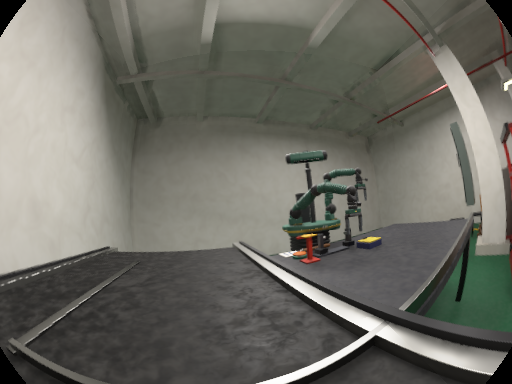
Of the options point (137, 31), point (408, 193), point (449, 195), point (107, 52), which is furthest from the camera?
point (408, 193)

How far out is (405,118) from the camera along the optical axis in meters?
4.924

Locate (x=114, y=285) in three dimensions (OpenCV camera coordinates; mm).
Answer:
(-643, 425, 562)

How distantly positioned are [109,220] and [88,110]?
216.2 cm

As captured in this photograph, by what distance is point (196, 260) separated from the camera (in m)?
1.159

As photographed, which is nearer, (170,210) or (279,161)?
(170,210)

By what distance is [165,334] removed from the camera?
0.313 metres

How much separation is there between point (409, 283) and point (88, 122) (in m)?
3.953

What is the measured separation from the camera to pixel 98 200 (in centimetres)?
241.2

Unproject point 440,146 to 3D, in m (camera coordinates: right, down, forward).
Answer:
(6.295, -1.552, 3.685)

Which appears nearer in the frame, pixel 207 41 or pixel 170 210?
pixel 207 41

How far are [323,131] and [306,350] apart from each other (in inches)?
272.98

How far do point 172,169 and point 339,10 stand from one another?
5.056 metres

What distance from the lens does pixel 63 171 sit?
141.2 centimetres

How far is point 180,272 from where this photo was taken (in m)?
0.869

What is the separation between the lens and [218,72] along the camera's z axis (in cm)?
292.5

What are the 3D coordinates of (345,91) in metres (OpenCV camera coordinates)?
(2.437, -2.737, 3.963)

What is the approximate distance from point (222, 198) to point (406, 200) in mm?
6787

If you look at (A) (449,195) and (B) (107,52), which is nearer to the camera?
(B) (107,52)

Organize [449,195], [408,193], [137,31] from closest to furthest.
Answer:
1. [137,31]
2. [449,195]
3. [408,193]

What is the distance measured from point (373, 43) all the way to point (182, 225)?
20.095 ft

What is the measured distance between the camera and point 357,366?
0.567ft

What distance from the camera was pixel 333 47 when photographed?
8.243ft
